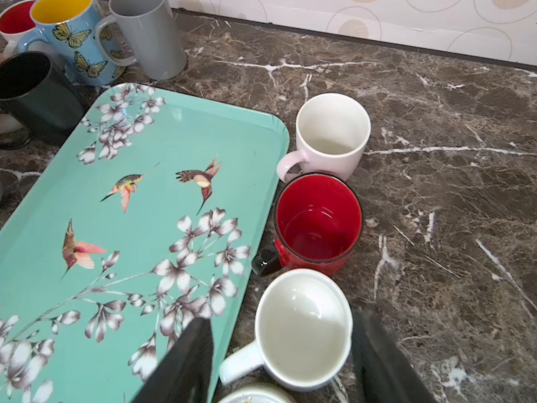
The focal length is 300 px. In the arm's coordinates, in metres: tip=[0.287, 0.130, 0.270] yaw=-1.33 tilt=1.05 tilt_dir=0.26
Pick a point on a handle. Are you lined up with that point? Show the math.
Handle: at (245, 359)
Going straight down, the gripper lands at: (289, 358)
Offset right in the image ≈ -0.036 m
Offset up in the image ≈ -0.001 m
Image right, in the arm's axes = (cos(yaw), sin(yaw)) = (cos(-1.33), sin(-1.33)) = (0.238, -0.971)
Image up, in the arm's axes = (-sin(yaw), cos(yaw)) = (0.971, 0.238)
Move = offset right * image right + offset up * image up = -0.036 * (0.238, -0.971) + (-0.001) * (0.971, 0.238) = (-0.010, 0.035) m
Target = tip + move = (0.287, 0.130) + (-0.010, 0.035) = (0.277, 0.165) m
Distance to move = sqrt((-0.010)^2 + 0.035^2) = 0.036 m
Lined up (within 0.02 m)? 0.036 >= 0.02, so no
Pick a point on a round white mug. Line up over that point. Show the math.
Round white mug: at (299, 346)
Going straight down, the gripper lands at: (289, 358)
Offset right in the image ≈ 0.009 m
Offset up in the image ≈ 0.007 m
Image right, in the arm's axes = (cos(yaw), sin(yaw)) = (cos(-1.33), sin(-1.33)) = (0.238, -0.971)
Image up, in the arm's axes = (-sin(yaw), cos(yaw)) = (0.971, 0.238)
Move = offset right * image right + offset up * image up = 0.009 * (0.238, -0.971) + 0.007 * (0.971, 0.238) = (0.009, -0.007) m
Target = tip + move = (0.287, 0.130) + (0.009, -0.007) = (0.296, 0.123) m
Distance to move = sqrt(0.009^2 + (-0.007)^2) = 0.011 m
Lined up before moving (within 0.02 m)? 0.011 < 0.02, so yes
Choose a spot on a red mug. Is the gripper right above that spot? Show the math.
Red mug: at (317, 210)
Going straight down, the gripper lands at: (289, 358)
Offset right in the image ≈ 0.034 m
Offset up in the image ≈ 0.139 m
Image right, in the arm's axes = (cos(yaw), sin(yaw)) = (cos(-1.33), sin(-1.33)) = (0.238, -0.971)
Image up, in the arm's axes = (-sin(yaw), cos(yaw)) = (0.971, 0.238)
Move = offset right * image right + offset up * image up = 0.034 * (0.238, -0.971) + 0.139 * (0.971, 0.238) = (0.143, 0.000) m
Target = tip + move = (0.287, 0.130) + (0.143, 0.000) = (0.430, 0.130) m
Distance to move = sqrt(0.143^2 + 0.000^2) = 0.143 m
Lined up (within 0.02 m)? 0.143 >= 0.02, so no
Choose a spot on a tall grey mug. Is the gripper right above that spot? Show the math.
Tall grey mug: at (142, 17)
Going straight down, the gripper lands at: (289, 358)
Offset right in the image ≈ -0.196 m
Offset up in the image ≈ 0.366 m
Image right, in the arm's axes = (cos(yaw), sin(yaw)) = (cos(-1.33), sin(-1.33)) = (0.238, -0.971)
Image up, in the arm's axes = (-sin(yaw), cos(yaw)) = (0.971, 0.238)
Move = offset right * image right + offset up * image up = -0.196 * (0.238, -0.971) + 0.366 * (0.971, 0.238) = (0.309, 0.277) m
Target = tip + move = (0.287, 0.130) + (0.309, 0.277) = (0.596, 0.407) m
Distance to move = sqrt(0.309^2 + 0.277^2) = 0.415 m
Lined up (within 0.02 m)? 0.415 >= 0.02, so no
